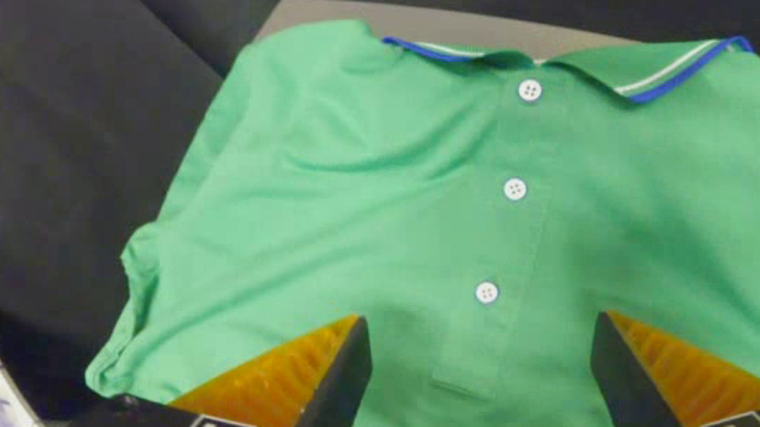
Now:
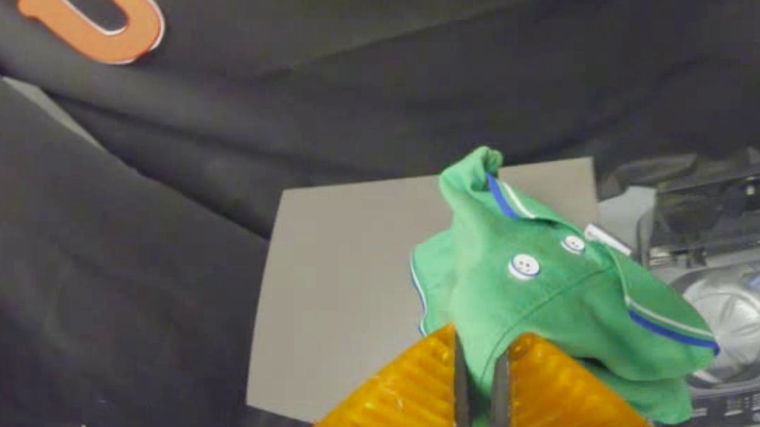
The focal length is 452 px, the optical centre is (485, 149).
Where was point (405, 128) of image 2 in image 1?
out of view
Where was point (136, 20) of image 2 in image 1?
out of view
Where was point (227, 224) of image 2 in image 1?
[189, 56]
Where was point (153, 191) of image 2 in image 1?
[120, 8]
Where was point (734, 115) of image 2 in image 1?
out of view
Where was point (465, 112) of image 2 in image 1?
out of view
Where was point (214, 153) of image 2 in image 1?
out of view
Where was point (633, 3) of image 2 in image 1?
out of view
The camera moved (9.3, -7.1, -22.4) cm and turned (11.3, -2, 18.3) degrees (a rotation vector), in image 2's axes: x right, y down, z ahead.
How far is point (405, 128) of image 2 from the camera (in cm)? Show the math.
Match in image 1: out of view, so can't triangulate
Estimated depth ≈ 90.4 cm
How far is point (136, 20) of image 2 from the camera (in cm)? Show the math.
Match in image 1: out of view, so can't triangulate
Estimated depth ≈ 53.2 cm
